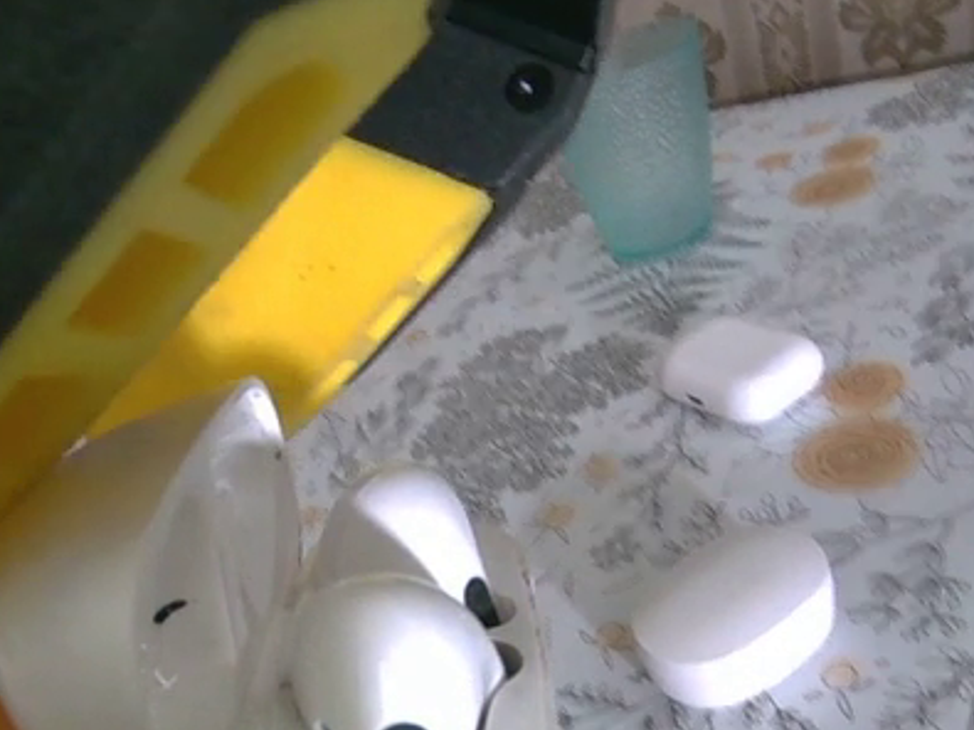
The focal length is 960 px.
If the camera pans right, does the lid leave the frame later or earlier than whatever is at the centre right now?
earlier
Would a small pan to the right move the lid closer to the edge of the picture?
yes
